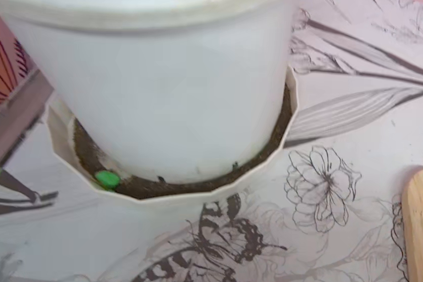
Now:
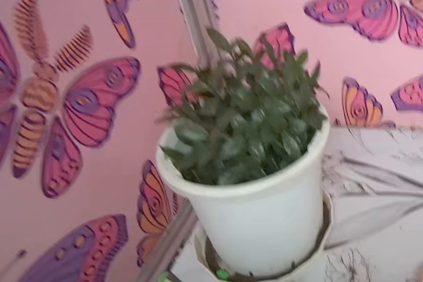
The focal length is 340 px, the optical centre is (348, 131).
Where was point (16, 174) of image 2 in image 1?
out of view
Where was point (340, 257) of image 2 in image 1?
[309, 159]
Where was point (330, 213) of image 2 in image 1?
[294, 94]
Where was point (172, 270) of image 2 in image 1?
[8, 166]
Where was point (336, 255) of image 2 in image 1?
[302, 156]
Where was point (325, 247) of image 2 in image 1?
[286, 144]
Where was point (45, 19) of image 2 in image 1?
out of view
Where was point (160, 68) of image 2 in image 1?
out of view
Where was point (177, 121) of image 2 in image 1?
out of view
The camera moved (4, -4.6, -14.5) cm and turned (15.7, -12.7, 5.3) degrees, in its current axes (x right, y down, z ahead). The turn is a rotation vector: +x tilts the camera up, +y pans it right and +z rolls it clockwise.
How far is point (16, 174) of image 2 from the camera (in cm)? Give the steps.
Same point in image 1: out of view, so can't triangulate
Estimated depth ≈ 28.9 cm
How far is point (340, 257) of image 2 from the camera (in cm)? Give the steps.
Same point in image 1: (309, 159)
Lens distortion: small, but non-square pixels can throw off triangulation
Estimated depth ≈ 38.6 cm
